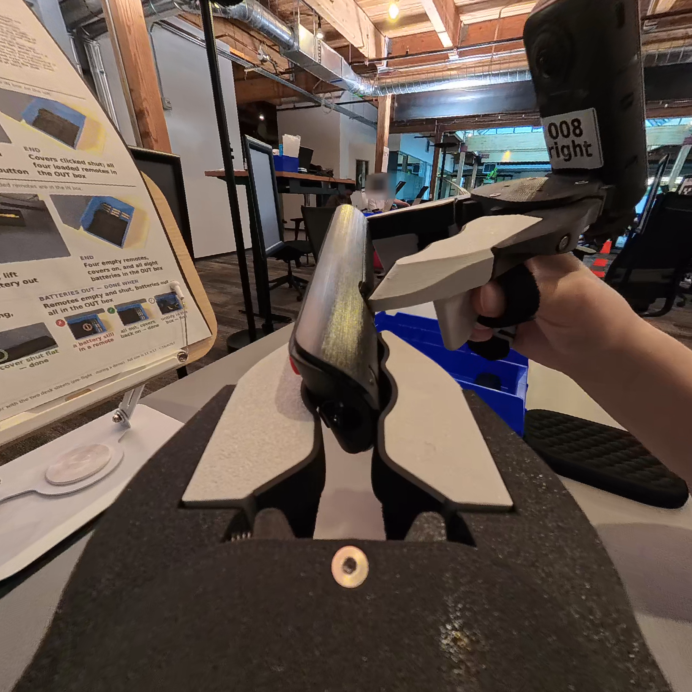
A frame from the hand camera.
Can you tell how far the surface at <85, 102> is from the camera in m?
0.34 metres.
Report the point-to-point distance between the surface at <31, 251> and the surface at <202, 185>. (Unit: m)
5.61 metres.
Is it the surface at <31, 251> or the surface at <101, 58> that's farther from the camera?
The surface at <101, 58>.
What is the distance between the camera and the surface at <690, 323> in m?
2.94 metres.
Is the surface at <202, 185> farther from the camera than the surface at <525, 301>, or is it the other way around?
The surface at <202, 185>.
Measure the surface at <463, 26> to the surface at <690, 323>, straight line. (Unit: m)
5.28 metres.
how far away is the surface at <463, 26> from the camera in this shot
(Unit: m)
4.77 metres.
